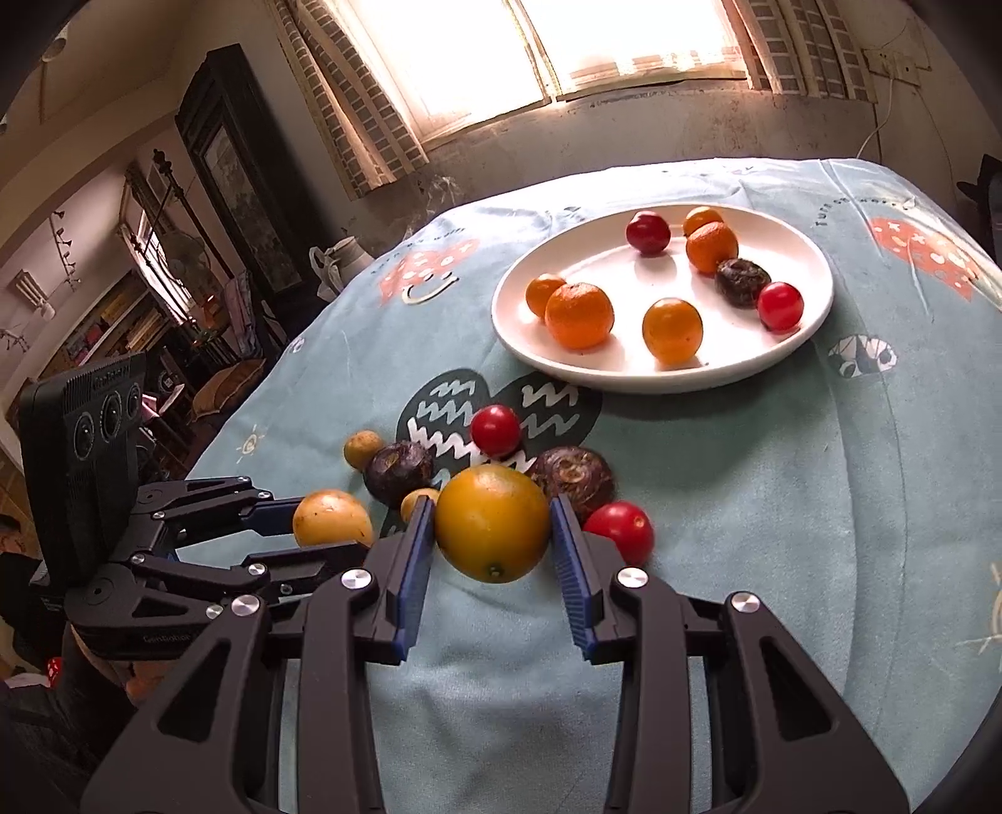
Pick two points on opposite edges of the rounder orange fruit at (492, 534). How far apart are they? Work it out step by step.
Real size ~ 3.9 cm
Edges: (492, 463), (492, 583)
Size in pixels = 583 - 463 = 120 px
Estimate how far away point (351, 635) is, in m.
0.061
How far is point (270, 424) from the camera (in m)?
0.372
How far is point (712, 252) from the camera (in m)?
0.236
